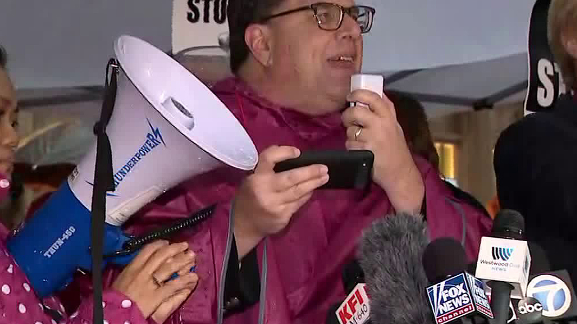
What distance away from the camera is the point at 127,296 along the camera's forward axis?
5.88ft

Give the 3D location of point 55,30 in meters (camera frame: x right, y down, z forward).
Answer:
(-1.40, -0.79, 5.98)

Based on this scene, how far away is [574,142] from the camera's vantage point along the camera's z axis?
2.04m

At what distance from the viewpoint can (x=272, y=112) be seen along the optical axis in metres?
2.30

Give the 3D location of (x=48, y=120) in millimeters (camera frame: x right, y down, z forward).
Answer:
(-1813, -317, 7512)

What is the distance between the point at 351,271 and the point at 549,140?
580mm

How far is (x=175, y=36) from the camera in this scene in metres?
3.93

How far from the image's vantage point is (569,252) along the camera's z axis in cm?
204

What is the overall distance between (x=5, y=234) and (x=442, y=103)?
19.3ft

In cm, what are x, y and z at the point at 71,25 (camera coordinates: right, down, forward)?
(-129, -81, 593)

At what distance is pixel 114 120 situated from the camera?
1.85 m

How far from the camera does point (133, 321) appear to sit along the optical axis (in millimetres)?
1767

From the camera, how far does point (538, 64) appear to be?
3637 millimetres

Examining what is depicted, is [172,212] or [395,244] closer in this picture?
[395,244]

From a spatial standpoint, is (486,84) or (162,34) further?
(486,84)

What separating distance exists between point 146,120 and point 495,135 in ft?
23.6

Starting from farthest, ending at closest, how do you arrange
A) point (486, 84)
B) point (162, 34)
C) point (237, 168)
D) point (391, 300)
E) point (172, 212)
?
1. point (486, 84)
2. point (162, 34)
3. point (172, 212)
4. point (237, 168)
5. point (391, 300)

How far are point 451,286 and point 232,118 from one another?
2.16 ft

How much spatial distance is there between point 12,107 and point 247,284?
61 centimetres

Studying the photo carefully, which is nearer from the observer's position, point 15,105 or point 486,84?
point 15,105

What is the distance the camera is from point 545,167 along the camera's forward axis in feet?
6.70

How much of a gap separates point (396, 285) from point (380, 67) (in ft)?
15.6

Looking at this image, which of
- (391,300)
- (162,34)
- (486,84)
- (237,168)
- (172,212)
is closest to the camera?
(391,300)
